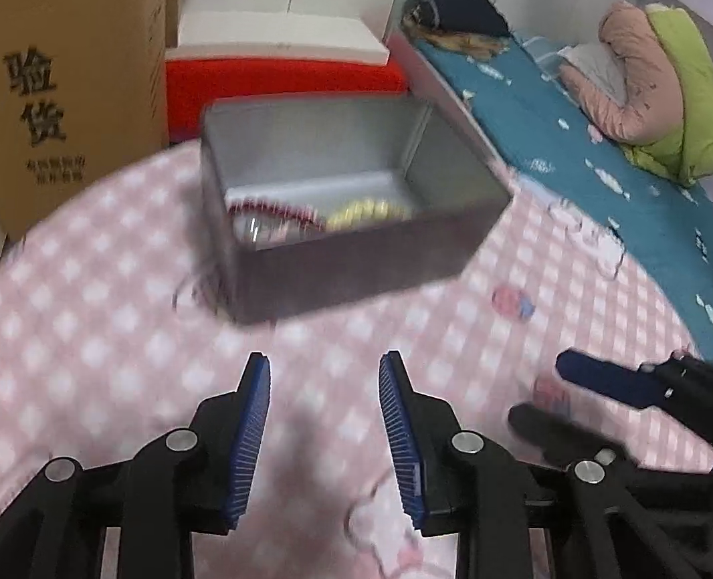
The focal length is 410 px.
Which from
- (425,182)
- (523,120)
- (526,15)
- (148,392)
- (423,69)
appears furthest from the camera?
(526,15)

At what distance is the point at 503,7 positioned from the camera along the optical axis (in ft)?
4.34

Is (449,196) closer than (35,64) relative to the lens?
Yes

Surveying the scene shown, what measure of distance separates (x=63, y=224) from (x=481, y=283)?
26.3cm

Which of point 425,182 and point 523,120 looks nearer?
point 425,182

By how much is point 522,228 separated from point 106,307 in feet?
0.93

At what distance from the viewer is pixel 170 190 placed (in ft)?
0.77

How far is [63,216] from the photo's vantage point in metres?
0.20

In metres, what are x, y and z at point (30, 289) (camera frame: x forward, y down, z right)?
(0.174, 0.004, -0.176)

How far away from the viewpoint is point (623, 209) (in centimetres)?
92.7

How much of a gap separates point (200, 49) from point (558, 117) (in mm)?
1099

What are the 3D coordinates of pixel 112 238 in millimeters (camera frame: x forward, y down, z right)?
(206, -28, -139)

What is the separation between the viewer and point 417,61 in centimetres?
119.4

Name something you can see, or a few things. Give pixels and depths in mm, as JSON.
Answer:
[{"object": "pink checked tabletop", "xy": [72, 348], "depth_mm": 167}, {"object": "bed", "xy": [594, 161], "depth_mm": 1028}, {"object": "metal tin", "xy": [353, 248], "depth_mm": 174}]

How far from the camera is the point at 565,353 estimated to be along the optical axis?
188mm

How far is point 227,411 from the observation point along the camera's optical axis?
9.2 centimetres

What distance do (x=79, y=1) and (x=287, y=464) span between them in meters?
0.72

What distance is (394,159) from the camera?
277mm
